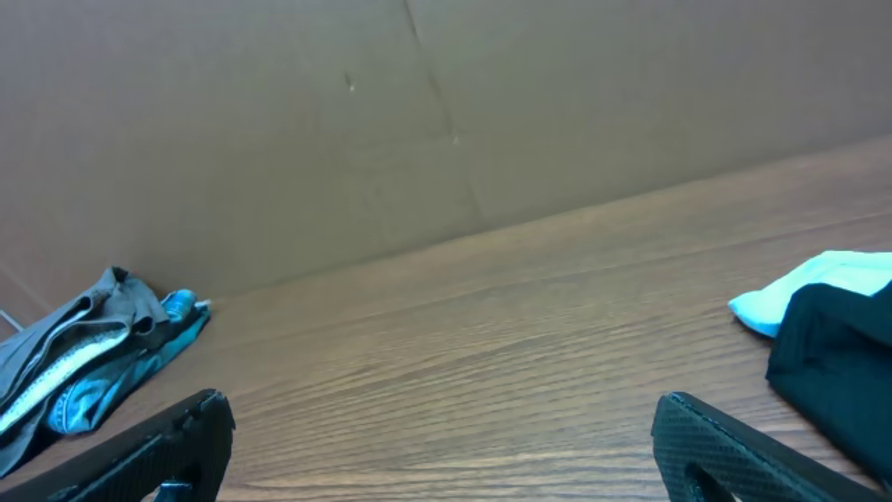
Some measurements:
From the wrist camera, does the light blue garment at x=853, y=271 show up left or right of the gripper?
right
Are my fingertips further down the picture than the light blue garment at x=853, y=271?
yes
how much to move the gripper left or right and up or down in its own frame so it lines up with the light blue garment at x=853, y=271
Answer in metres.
right 0.299; down 0.079
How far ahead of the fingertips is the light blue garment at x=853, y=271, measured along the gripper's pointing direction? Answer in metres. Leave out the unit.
0.221
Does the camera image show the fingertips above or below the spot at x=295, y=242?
below
